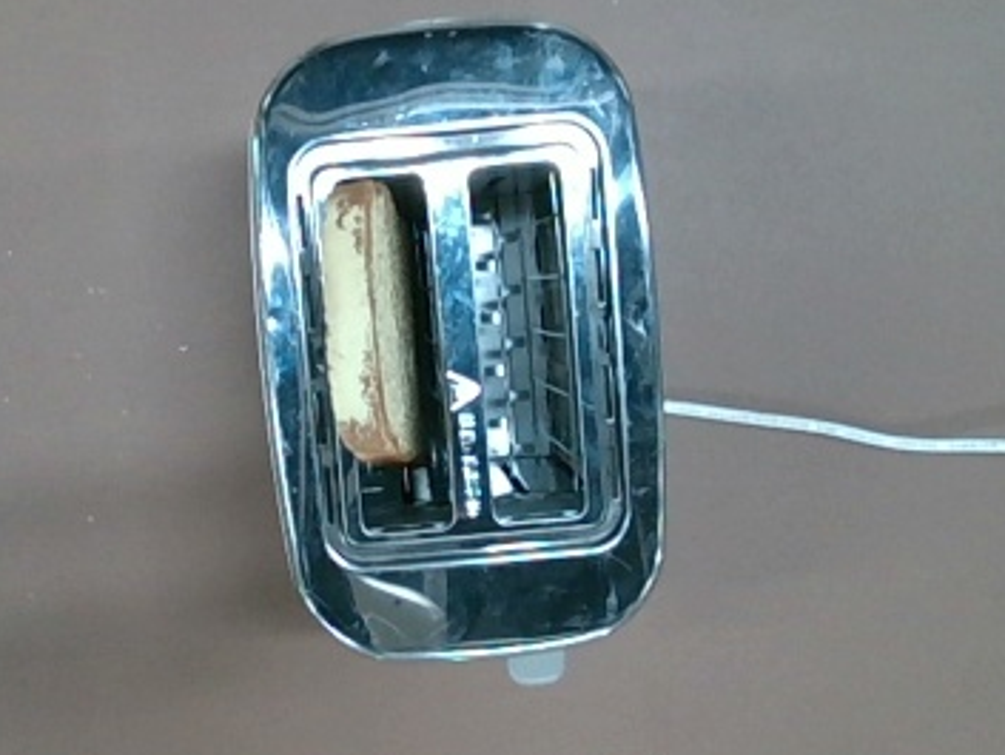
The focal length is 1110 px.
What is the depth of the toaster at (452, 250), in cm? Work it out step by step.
Actual size ≈ 24.7 cm
Edges: (433, 23), (486, 656)
Apparent size = √((486 − 433)² + (656 − 23)²) = 635 px
Depth = focal length × actual size / apparent size = 1110 × 24.7 / 635 = 43.2 cm
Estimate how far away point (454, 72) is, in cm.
41.7
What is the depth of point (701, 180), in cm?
59.7
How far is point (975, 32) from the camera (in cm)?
58.7
